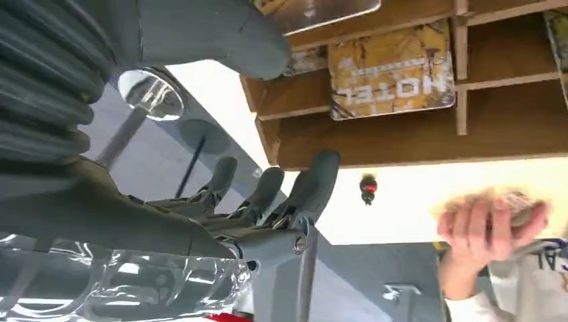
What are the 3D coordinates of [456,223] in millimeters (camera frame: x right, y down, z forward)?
(240, 85, 402)

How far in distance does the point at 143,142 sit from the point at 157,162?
0.184 meters

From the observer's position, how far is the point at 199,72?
0.934 ft

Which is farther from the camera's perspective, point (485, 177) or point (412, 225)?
point (412, 225)

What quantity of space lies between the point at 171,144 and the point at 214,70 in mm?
1494

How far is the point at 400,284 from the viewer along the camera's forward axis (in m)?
2.698

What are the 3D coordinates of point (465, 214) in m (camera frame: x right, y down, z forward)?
(0.250, 0.070, 0.396)

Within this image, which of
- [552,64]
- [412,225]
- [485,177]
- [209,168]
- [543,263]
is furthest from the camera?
[209,168]

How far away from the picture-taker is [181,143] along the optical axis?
65.92 inches

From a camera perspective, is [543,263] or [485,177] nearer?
[485,177]

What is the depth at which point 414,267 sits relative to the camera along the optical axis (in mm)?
2454

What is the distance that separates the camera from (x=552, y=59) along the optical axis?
124mm

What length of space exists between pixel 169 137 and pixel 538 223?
62.90 inches

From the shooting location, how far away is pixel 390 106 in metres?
0.142

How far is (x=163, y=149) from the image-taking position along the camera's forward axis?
170.6cm

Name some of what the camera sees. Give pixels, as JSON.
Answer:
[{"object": "box wall", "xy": [402, 141]}]

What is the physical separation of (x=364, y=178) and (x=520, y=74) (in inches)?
10.42

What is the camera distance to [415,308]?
2.769m
